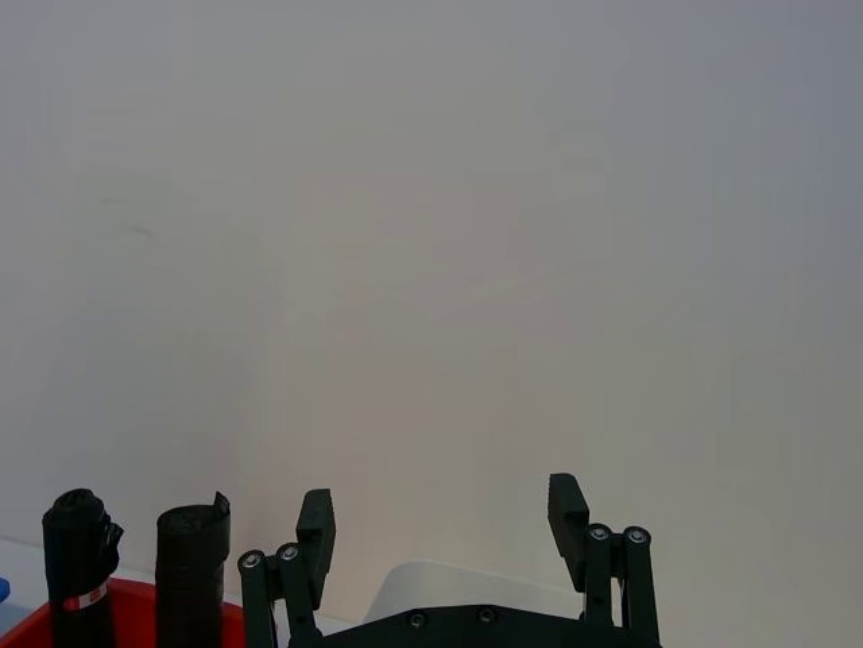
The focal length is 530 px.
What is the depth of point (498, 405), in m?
0.439
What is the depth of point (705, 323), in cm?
39.3
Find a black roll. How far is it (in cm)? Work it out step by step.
Position in the image: (193, 550)
Endpoints: (157, 569), (223, 571)
Apparent size = √((223 − 157)² + (571 − 569)²) = 66 px
True size ≈ 4.4 cm
Depth = focal length × true size / apparent size = 530 × 4.4 / 66 = 35.3 cm
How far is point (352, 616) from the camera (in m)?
0.511
